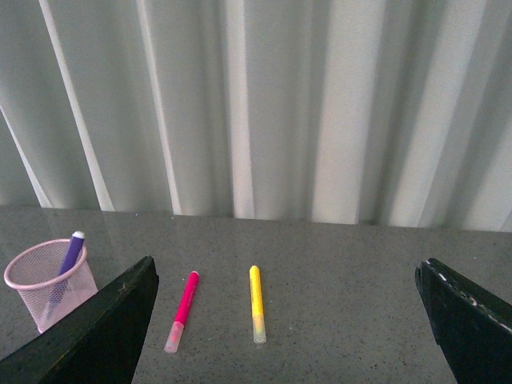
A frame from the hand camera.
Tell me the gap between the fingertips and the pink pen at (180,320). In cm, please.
36.9 cm

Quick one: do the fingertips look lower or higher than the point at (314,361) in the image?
higher

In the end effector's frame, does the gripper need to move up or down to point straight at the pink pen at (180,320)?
down

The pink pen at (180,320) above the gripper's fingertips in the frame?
no

